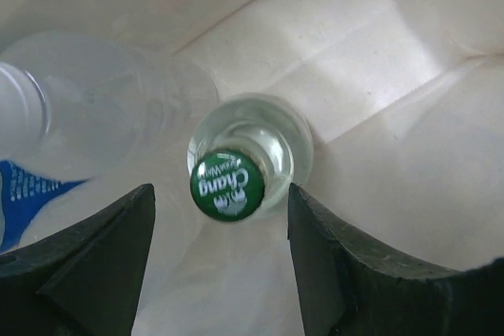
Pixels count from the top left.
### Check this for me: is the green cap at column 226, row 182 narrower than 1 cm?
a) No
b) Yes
a) No

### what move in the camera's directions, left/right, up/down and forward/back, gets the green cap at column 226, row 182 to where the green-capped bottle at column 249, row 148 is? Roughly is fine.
1 cm to the right, 1 cm up, 1 cm forward

